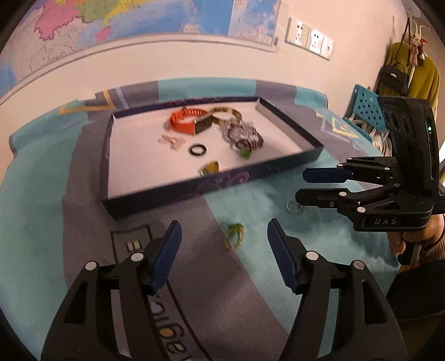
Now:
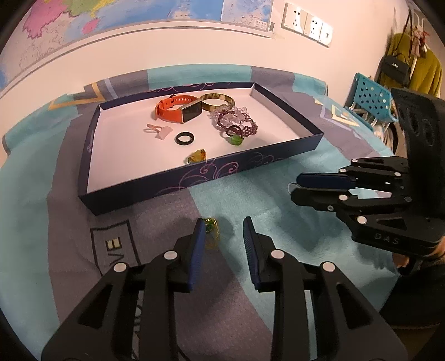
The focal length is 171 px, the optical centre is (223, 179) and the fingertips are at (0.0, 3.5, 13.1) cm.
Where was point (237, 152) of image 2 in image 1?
[247, 164]
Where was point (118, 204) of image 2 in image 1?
[137, 209]
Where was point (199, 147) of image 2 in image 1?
[212, 159]
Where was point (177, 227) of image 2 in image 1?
[194, 231]
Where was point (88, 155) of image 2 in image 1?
[106, 161]
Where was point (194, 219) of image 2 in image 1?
[210, 224]
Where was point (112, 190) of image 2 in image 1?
[132, 196]
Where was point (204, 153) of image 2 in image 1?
[217, 165]
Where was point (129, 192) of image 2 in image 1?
[148, 198]
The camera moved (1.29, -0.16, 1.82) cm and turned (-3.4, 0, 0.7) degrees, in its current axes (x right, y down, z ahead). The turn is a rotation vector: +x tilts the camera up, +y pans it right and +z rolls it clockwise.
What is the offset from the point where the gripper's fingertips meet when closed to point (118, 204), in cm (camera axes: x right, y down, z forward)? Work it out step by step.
Same point in image 1: (137, 209)
Lens distortion: too large to triangulate
Depth by eye ≈ 12.9 cm
Right of the camera ≈ -9.3 cm
Down from the camera ≈ 2.2 cm
From the fingertips = (right, down, depth) − fingertips = (-9.3, 2.2, 12.9) − (0.0, 3.5, 13.1) = (-9.3, -1.3, -0.2) cm
Would the fingertips close on that exact spot? no
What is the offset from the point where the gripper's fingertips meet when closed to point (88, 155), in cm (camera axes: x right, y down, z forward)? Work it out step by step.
Same point in image 1: (106, 161)
Lens distortion: too large to triangulate
Depth by eye ≈ 13.9 cm
Right of the camera ≈ -14.4 cm
Down from the camera ≈ -2.6 cm
From the fingertips = (right, down, depth) − fingertips = (-14.4, -2.6, 13.9) − (0.0, 3.5, 13.1) = (-14.4, -6.1, 0.8) cm
Would the fingertips close on that exact spot? no
